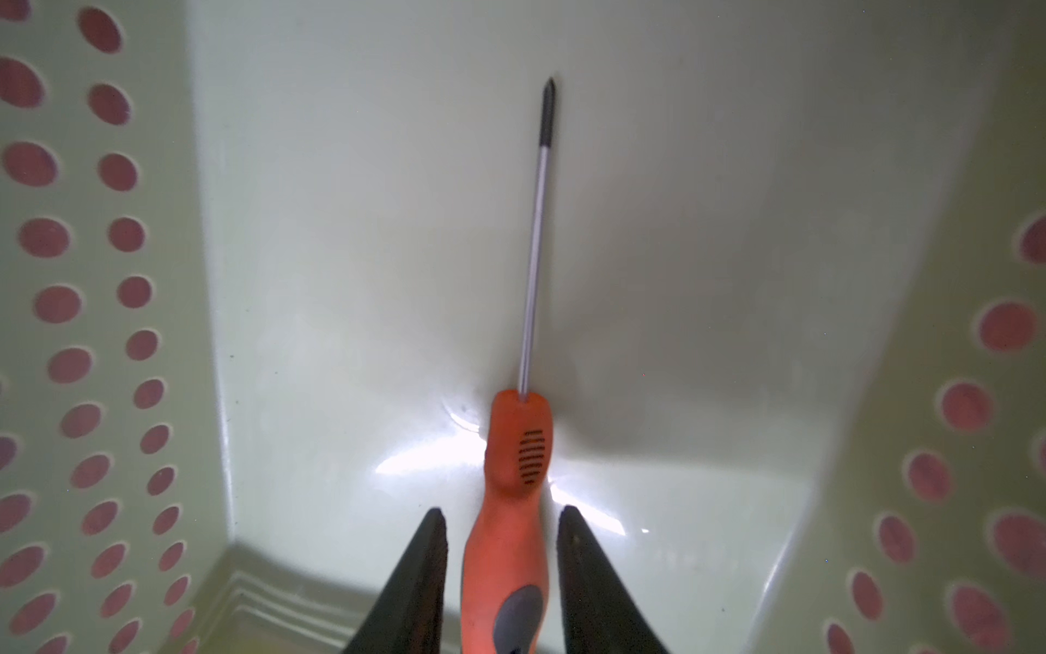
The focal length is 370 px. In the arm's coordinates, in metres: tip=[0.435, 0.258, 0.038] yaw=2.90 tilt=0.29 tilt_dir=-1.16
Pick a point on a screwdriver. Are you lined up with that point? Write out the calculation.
Screwdriver: at (511, 453)
Where the gripper would land: (512, 526)
Gap right in the picture ≈ -0.001 m
Gap up in the picture ≈ 0.017 m
Picture right, in the arm's axes = (cos(yaw), sin(yaw)) = (cos(2.90), sin(2.90)) = (-0.971, 0.239)
Picture up, in the arm's axes = (-sin(yaw), cos(yaw)) = (-0.239, -0.971)
Move = gap right × picture right + gap up × picture up = -0.001 × (-0.971, 0.239) + 0.017 × (-0.239, -0.971) = (-0.003, -0.017) m
Target = tip + move = (0.435, 0.258) + (-0.003, -0.017) = (0.432, 0.241) m
Length of the move = √((-0.003)² + (-0.017)²) = 0.017 m
Lined up (within 0.02 m)? 0.017 < 0.02, so yes
